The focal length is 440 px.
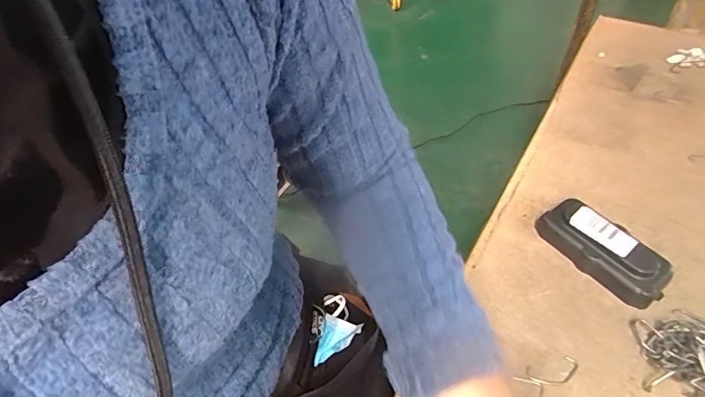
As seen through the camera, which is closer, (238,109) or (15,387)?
(15,387)

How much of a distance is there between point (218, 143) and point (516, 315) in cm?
30.3

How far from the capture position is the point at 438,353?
24.2cm

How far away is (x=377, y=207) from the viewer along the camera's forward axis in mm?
291

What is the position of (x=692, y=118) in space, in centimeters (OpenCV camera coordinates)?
(39.5, -9.3, 51.0)

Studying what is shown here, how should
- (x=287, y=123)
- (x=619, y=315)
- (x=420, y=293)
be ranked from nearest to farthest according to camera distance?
(x=287, y=123) → (x=420, y=293) → (x=619, y=315)

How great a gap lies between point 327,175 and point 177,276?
0.141 m

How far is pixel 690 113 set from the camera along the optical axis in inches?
20.35

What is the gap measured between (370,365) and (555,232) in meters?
0.212

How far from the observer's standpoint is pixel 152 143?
14.5 centimetres

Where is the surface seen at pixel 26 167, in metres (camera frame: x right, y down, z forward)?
(-0.100, -0.010, 0.135)

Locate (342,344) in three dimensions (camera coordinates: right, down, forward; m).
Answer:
(-0.009, 0.130, 0.389)

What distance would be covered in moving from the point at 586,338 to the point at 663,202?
0.582 ft

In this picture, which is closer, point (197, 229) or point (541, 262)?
point (197, 229)

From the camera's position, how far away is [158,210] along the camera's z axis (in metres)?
0.148

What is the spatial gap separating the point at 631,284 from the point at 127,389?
1.209ft

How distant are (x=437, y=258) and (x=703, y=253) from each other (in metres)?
0.284

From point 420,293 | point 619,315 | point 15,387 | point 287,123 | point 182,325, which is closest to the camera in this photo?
point 15,387

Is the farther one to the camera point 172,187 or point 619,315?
point 619,315

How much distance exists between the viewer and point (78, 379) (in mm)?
144

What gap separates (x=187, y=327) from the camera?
0.536 feet

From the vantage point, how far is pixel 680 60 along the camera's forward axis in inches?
22.12

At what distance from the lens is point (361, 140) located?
26.8 centimetres
